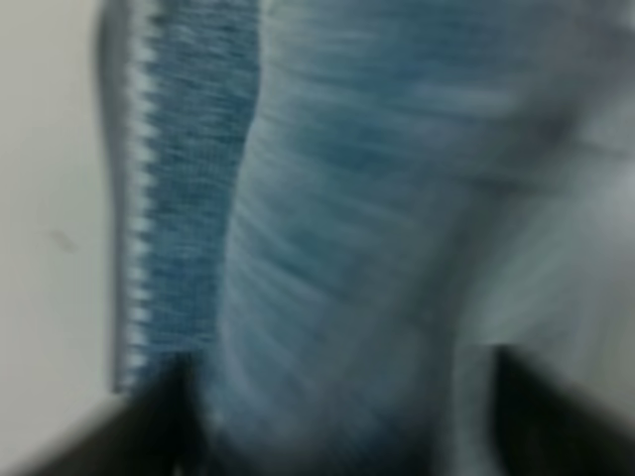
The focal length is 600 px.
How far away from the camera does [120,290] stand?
24.4 cm

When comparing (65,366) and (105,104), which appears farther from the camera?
(65,366)

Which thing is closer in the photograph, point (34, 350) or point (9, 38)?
point (9, 38)

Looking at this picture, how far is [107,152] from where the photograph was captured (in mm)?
223

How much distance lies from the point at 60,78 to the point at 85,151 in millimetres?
26

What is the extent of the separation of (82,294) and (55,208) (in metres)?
0.037

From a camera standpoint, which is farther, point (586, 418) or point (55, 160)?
point (55, 160)

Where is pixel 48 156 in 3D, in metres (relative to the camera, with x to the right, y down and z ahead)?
(-0.100, -0.030, 0.224)

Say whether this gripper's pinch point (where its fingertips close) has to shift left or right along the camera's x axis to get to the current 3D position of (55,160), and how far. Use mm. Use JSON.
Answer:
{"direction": "left", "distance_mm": 100}

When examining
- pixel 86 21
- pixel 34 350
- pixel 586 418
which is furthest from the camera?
pixel 34 350

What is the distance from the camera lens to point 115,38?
0.664ft

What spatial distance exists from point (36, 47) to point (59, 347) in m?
0.120

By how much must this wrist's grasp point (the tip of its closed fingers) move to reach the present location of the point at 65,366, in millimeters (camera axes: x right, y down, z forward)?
(-110, 24, 137)

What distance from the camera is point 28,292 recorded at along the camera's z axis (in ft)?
0.800

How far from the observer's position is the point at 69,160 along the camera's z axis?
0.738ft

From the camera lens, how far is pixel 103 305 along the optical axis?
24.9 cm

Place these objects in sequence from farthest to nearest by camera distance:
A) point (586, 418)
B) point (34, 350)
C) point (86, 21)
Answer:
1. point (34, 350)
2. point (86, 21)
3. point (586, 418)

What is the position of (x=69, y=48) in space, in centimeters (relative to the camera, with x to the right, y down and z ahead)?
(-8.6, -6.6, 21.1)

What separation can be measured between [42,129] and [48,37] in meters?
0.032

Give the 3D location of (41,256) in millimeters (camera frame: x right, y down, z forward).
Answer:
(-109, 7, 239)

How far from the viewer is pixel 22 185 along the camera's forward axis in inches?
8.95

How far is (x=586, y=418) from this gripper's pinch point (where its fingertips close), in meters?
0.048

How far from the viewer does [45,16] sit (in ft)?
0.678

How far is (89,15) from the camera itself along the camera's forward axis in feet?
0.673

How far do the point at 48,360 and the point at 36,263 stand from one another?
0.044m

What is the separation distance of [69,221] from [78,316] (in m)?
0.042
